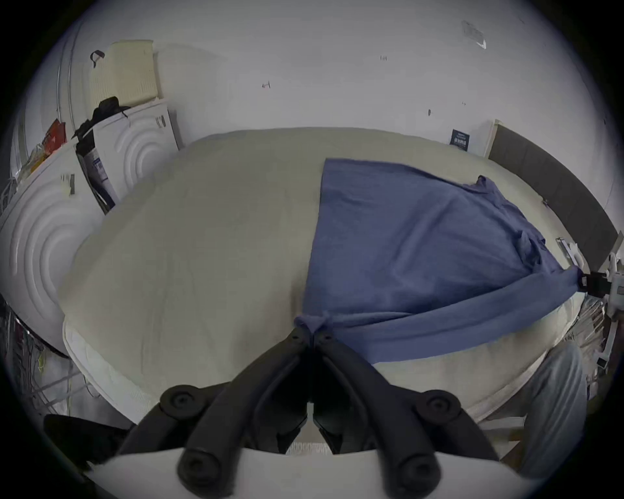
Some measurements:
Question: What is the distance between the point at [202, 290] and the point at [324, 224], measured point to point? Measure in centimetres. Roughly is fine. Say it as you would aloud.
Answer: nineteen centimetres

Question: Range to the point at [308, 206]? Measure in centimetres. Roughly is fine. Say it as you would aloud.
Answer: thirty centimetres

Question: How far is the point at [267, 282] from me, looking through this camera? Measure in centimetres. Roughly is fine. Say it as you would aloud.
Answer: twenty-one centimetres

Question: Would the point at [262, 194] be more than 20 centimetres from the camera in this shot? Write 1 for yes and 0 for no.
Answer: 1

